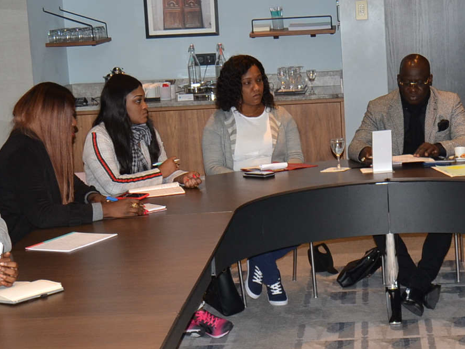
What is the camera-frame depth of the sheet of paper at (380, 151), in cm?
493.8
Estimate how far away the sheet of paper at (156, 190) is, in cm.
471.9
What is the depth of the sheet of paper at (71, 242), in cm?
372.9
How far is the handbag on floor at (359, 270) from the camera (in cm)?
561.3
